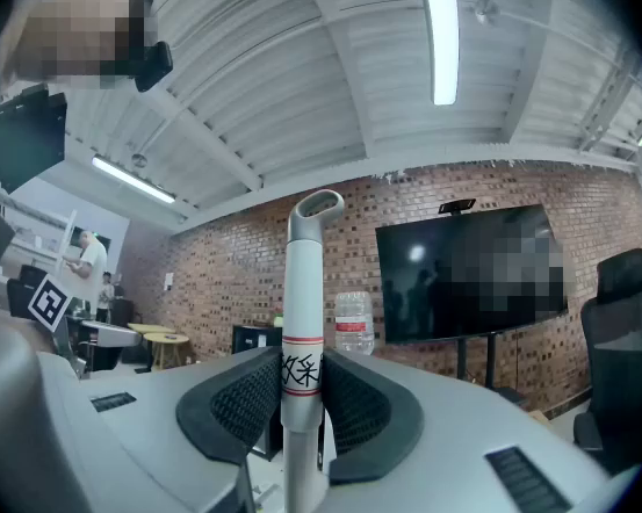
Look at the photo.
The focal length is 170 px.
> What's the 3D distance the broom handle at column 301, row 342 to point column 381, row 341? If it isn't there, say unknown.
approximately 4.8 ft
> Camera distance of point column 229, row 217?
approximately 7.5 ft
> Which one is deeper in the image, point column 416, row 297 or point column 238, row 221?
point column 238, row 221
